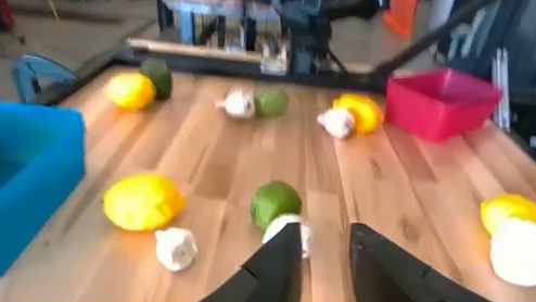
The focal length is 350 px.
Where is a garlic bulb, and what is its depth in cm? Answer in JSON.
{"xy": [176, 246], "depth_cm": 28.1}
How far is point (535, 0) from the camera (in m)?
0.634
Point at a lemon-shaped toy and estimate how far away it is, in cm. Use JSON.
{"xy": [144, 199], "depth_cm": 31.1}
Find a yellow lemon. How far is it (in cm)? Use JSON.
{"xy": [510, 205], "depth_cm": 35.8}
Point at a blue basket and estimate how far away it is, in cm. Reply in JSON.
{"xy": [16, 143], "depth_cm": 38.1}
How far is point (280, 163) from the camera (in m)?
0.454
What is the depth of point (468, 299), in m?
0.061
